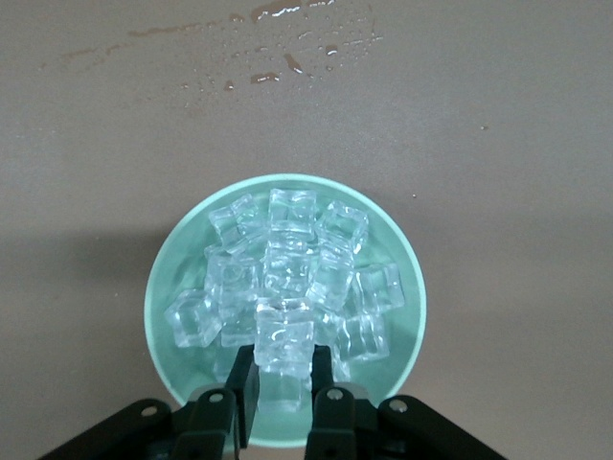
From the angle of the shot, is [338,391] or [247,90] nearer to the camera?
[338,391]

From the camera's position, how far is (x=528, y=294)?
0.241 meters

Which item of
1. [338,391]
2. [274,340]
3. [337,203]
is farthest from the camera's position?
[337,203]

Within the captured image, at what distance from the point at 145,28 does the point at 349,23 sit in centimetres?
11.6

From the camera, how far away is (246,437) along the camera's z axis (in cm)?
12.7

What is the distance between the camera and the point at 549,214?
23.6cm

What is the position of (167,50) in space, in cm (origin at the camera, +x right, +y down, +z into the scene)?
(-8.0, -10.3, 20.8)

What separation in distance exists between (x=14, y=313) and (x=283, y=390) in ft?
0.543

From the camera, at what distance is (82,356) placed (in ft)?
0.730

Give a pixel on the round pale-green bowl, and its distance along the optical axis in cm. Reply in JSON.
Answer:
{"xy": [402, 255], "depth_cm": 18.1}

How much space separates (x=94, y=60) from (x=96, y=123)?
34mm

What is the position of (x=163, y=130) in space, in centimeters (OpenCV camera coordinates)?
(-8.4, -5.8, 21.3)

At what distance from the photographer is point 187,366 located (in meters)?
0.184

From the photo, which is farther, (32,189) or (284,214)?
(32,189)

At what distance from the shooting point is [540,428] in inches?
9.95

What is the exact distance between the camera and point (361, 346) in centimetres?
19.4

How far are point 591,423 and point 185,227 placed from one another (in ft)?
0.981

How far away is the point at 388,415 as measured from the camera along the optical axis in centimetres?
10.5
